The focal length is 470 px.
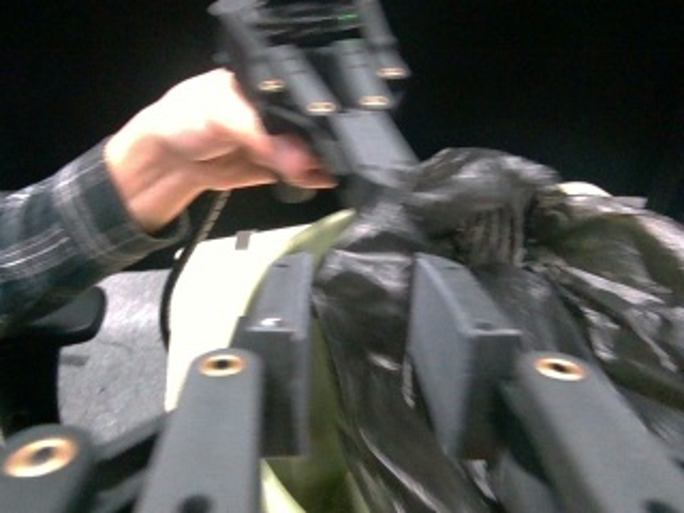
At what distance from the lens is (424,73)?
119.8 centimetres

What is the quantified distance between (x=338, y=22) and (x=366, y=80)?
0.036m

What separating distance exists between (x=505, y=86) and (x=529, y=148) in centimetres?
21.2

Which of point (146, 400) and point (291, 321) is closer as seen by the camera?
point (291, 321)

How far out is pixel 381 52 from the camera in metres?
0.199

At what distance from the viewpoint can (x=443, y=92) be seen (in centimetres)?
123.3

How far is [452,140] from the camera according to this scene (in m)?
1.309

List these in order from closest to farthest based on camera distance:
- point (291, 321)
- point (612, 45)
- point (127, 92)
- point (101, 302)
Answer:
point (291, 321)
point (101, 302)
point (127, 92)
point (612, 45)

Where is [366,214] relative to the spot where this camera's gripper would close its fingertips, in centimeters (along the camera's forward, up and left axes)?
(4.6, 2.1, -0.6)

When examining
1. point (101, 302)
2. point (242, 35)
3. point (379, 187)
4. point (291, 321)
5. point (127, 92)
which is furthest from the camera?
point (127, 92)

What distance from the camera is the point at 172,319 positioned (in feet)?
1.566

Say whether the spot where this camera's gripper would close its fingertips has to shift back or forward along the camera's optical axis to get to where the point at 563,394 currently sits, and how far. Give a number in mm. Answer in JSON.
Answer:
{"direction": "back", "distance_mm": 50}

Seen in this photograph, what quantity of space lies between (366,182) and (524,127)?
1.335m

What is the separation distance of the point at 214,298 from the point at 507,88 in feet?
3.536

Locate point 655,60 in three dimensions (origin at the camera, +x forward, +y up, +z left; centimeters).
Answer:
(132.3, 54.0, -86.2)

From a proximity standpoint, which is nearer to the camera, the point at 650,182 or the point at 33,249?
the point at 33,249

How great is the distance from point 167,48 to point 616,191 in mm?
1410

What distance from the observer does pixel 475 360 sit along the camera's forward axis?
7.3 centimetres

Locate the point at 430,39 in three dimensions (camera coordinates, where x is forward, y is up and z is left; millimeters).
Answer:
(1154, 535, -217)

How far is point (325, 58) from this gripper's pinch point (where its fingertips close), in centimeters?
13.2

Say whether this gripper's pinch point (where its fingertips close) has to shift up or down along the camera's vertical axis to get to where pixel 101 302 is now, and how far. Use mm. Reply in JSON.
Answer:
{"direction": "down", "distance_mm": 43}

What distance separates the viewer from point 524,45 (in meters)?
1.211

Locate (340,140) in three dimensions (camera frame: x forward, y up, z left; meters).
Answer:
(0.163, 0.041, 0.001)

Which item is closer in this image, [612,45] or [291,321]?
[291,321]

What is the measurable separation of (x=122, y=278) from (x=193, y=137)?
1572 millimetres

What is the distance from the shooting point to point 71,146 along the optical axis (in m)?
1.103

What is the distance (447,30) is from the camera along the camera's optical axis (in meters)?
1.147
